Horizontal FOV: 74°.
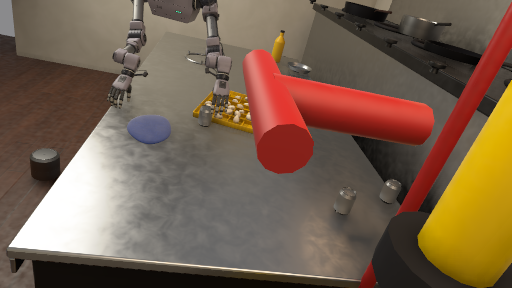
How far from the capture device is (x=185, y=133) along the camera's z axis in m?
1.660

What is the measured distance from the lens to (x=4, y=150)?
101.49 inches

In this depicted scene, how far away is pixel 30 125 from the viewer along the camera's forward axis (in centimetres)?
294.7

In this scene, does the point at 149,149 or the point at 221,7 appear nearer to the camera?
the point at 149,149

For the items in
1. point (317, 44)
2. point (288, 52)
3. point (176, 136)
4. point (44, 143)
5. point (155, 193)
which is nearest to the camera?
point (155, 193)

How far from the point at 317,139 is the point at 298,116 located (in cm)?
174.4

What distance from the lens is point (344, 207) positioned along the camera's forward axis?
4.396 feet

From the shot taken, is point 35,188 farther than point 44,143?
No

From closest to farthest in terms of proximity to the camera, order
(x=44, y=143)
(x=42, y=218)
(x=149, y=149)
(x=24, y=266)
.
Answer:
(x=42, y=218) → (x=149, y=149) → (x=24, y=266) → (x=44, y=143)

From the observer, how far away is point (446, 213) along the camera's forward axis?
413 mm

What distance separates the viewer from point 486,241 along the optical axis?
380 millimetres

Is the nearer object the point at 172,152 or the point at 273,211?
the point at 273,211

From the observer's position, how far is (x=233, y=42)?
4358 mm

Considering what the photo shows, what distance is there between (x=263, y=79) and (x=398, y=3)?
4.003 m

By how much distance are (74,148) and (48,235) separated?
2.067m

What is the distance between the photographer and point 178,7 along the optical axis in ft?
6.731

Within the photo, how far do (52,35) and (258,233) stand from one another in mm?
4204

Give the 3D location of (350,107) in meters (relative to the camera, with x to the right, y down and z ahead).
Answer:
(0.086, -0.033, 0.311)

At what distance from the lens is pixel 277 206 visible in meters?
1.319

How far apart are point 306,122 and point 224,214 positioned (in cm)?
94.7

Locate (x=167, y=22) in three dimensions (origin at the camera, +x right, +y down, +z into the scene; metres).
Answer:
(-1.087, -1.493, 4.174)

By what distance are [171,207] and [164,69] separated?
147.8cm

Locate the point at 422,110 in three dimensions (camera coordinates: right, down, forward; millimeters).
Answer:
(161, -32, 328)
